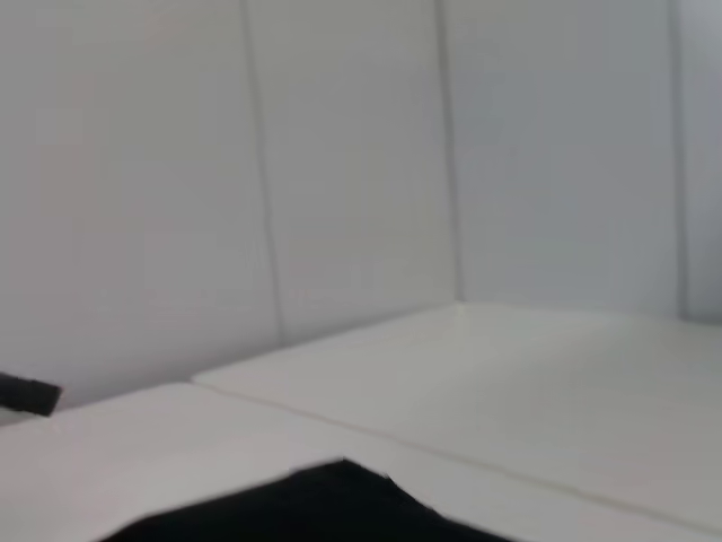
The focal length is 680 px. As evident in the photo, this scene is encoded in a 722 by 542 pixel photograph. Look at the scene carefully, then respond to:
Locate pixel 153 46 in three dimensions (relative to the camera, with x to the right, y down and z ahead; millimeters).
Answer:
(-274, -290, 884)

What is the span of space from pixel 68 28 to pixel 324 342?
52.8 cm

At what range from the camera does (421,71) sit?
1195 millimetres

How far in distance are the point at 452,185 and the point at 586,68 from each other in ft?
1.03

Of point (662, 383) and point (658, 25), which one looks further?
point (658, 25)

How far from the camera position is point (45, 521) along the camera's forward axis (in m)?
0.50

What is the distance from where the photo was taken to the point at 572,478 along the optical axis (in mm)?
502

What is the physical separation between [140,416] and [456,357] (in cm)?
38.1

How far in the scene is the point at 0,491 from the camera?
0.56m

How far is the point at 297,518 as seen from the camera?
46.3 cm

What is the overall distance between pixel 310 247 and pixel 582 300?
442 mm

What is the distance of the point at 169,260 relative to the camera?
3.022ft

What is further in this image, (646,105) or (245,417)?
(646,105)

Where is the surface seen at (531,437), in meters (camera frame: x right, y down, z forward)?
(0.140, 0.141, 0.586)

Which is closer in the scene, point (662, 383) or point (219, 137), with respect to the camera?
point (662, 383)

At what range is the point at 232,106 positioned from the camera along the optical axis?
96.4 centimetres

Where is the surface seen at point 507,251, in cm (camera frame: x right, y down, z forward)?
(24.0, -3.7, 117.9)

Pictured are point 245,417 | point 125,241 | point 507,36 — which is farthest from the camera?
point 507,36

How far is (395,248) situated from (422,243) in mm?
67

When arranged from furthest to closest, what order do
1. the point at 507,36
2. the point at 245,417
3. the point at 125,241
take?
the point at 507,36 → the point at 125,241 → the point at 245,417

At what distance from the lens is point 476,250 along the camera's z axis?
122.6cm

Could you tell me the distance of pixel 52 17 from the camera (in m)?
0.80

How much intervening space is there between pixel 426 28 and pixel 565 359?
660 millimetres
